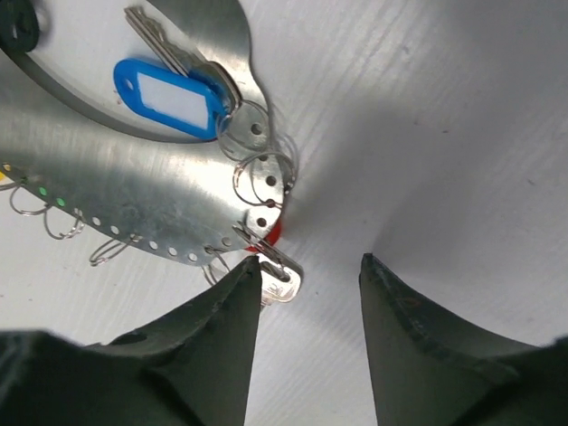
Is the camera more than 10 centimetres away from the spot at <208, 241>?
yes

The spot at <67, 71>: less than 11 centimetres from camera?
no

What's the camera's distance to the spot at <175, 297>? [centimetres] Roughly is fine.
20

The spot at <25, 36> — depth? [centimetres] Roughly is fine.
16

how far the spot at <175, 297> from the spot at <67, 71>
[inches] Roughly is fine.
4

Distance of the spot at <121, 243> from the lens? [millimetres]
196

